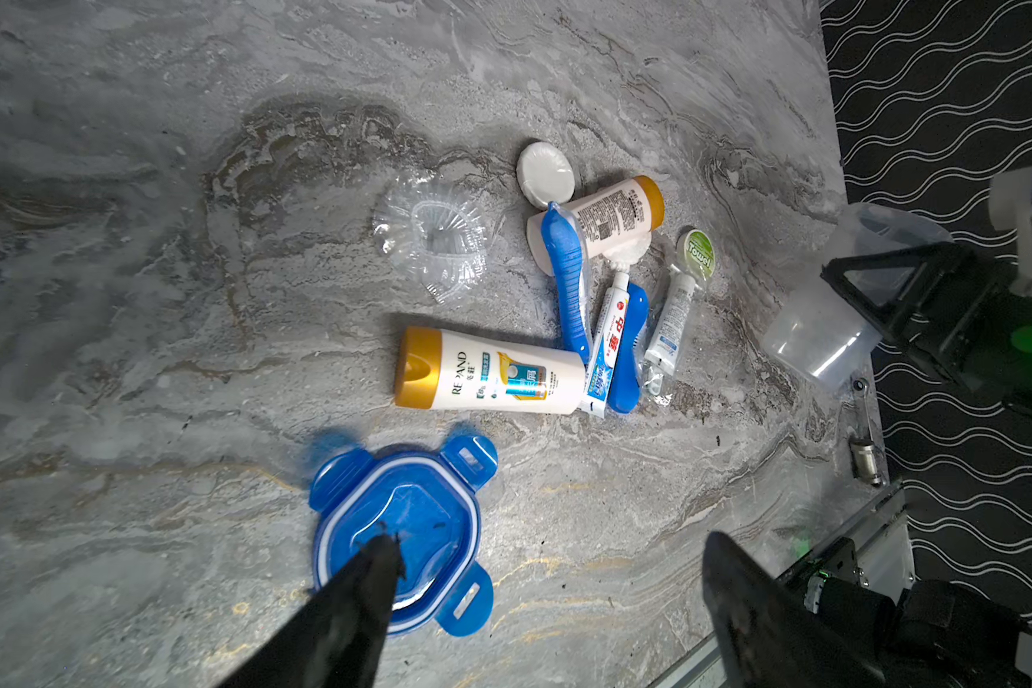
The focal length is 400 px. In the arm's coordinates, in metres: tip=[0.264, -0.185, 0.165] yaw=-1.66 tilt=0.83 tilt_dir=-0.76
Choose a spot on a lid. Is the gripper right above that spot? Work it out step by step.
Lid: at (404, 494)
Spot straight below the gripper: (401, 468)
Error right in the picture ≈ 0.004 m
Error up in the picture ≈ -0.014 m
Picture right, in the arm's axes = (cos(yaw), sin(yaw)) = (cos(-1.66), sin(-1.66)) = (-0.089, -0.996)
Picture up, in the arm's axes = (-sin(yaw), cos(yaw)) = (0.996, -0.089)
Move = error right × picture right + error up × picture up = 0.004 × (-0.089, -0.996) + (-0.014) × (0.996, -0.089) = (-0.014, -0.003) m
New position = tip + move = (0.264, -0.185) + (-0.014, -0.003) = (0.250, -0.188) m
Length of the move = √((-0.014)² + (-0.003)²) = 0.014 m
Lined up (within 0.02 m)? 0.014 < 0.02, so yes
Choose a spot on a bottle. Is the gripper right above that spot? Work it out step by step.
Bottle: at (456, 371)
Spot straight below the gripper: (401, 468)
Error right in the picture ≈ 0.023 m
Error up in the picture ≈ 0.049 m
Picture right, in the arm's axes = (cos(yaw), sin(yaw)) = (cos(-1.66), sin(-1.66)) = (-0.089, -0.996)
Picture up, in the arm's axes = (-sin(yaw), cos(yaw)) = (0.996, -0.089)
Move = error right × picture right + error up × picture up = 0.023 × (-0.089, -0.996) + 0.049 × (0.996, -0.089) = (0.047, -0.027) m
New position = tip + move = (0.264, -0.185) + (0.047, -0.027) = (0.311, -0.212) m
Length of the move = √(0.047² + (-0.027)²) = 0.054 m
Lined up (within 0.02 m)? 0.054 ≥ 0.02, so no
